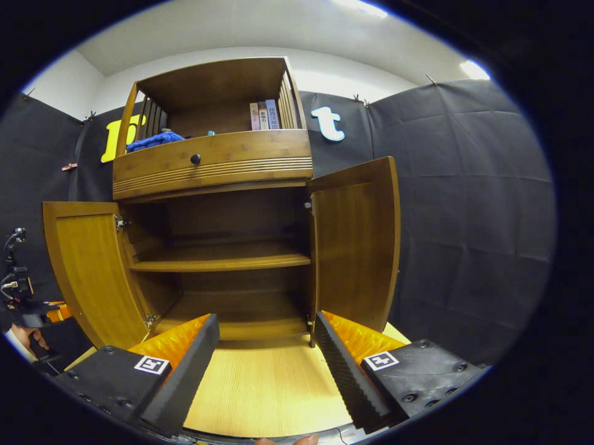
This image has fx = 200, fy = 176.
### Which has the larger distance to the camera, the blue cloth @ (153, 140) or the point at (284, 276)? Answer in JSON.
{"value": "point at (284, 276)"}

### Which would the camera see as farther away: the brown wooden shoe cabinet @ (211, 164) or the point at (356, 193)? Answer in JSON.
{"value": "brown wooden shoe cabinet @ (211, 164)"}

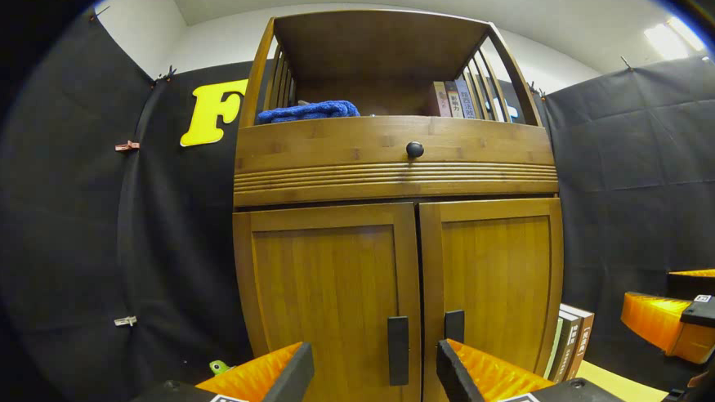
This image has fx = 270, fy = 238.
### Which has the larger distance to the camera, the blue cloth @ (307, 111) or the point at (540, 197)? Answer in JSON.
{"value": "blue cloth @ (307, 111)"}

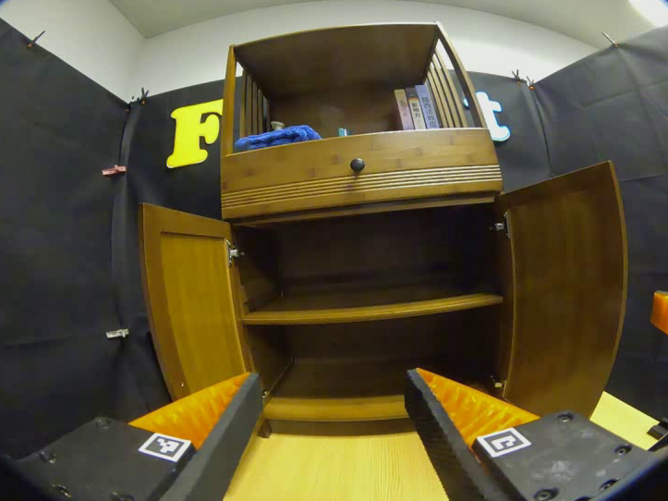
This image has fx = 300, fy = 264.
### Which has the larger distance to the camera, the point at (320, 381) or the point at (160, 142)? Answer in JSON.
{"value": "point at (160, 142)"}

